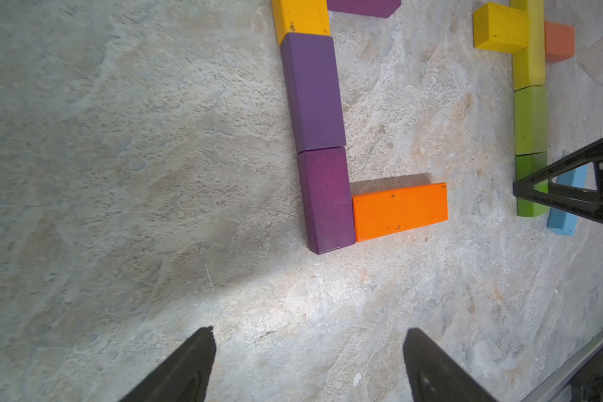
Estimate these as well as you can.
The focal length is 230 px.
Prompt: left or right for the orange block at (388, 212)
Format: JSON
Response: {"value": "right"}

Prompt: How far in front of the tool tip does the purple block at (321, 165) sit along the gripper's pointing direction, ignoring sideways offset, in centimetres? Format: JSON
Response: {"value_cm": 6.9}

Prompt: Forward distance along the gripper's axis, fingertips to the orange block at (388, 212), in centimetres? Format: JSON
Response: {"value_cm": 7.6}

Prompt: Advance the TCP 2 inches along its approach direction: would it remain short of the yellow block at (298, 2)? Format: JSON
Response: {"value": true}

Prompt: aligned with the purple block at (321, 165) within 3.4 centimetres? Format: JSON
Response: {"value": false}

